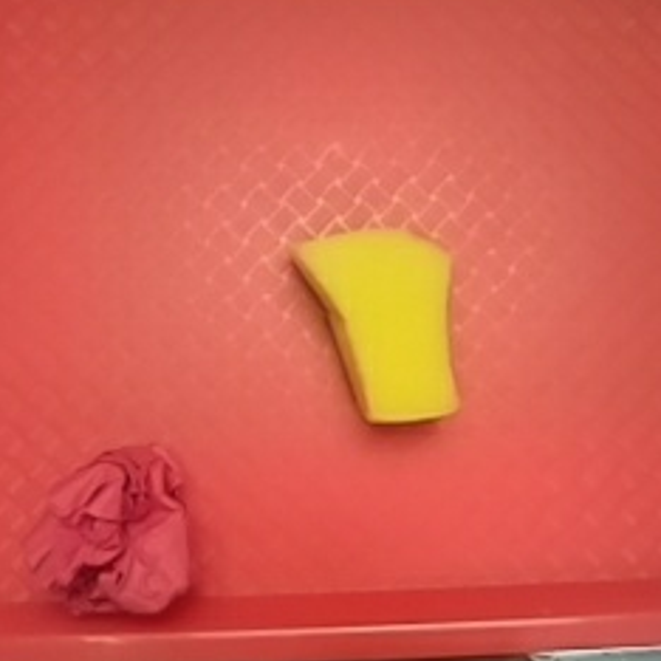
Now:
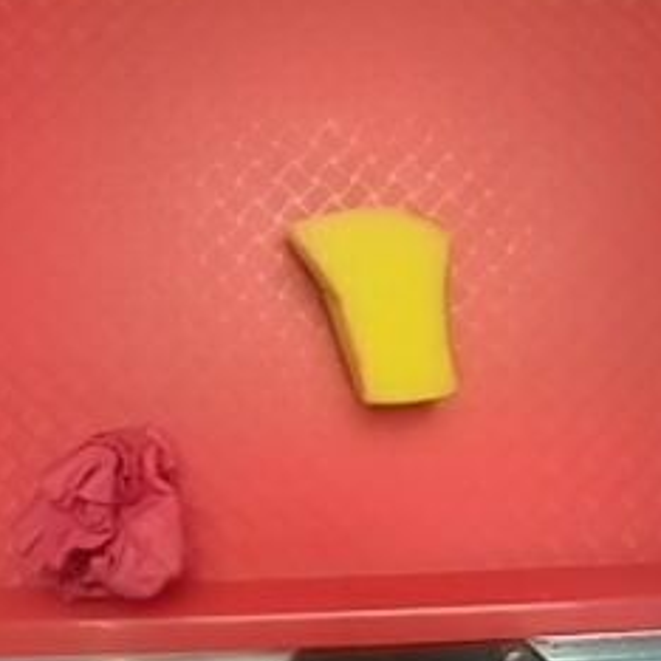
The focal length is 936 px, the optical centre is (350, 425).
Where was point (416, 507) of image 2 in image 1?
[419, 523]
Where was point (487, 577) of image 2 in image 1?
[489, 593]
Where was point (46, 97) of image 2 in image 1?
[55, 120]
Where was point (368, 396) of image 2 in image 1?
[372, 415]
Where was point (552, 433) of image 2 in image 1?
[553, 450]
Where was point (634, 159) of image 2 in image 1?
[633, 180]
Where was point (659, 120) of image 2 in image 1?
[658, 141]
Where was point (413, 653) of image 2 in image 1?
out of view
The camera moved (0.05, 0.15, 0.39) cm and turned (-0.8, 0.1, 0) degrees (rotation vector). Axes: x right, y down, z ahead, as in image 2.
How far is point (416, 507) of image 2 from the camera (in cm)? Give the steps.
Same point in image 1: (419, 523)
Lens distortion: small
Without the rotation = (419, 523) rotated by (0.8, -0.1, 0) degrees = (417, 510)
Parallax in y = 510 - 507 = 3 px, too small to triangulate
Depth by eye ≈ 28.5 cm
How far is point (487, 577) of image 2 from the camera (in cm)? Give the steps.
Same point in image 1: (489, 593)
Lens distortion: small
Without the rotation = (489, 593) rotated by (0.8, -0.1, 0) degrees = (487, 580)
Parallax in y = 580 - 577 = 3 px, too small to triangulate
Depth by eye ≈ 28.2 cm
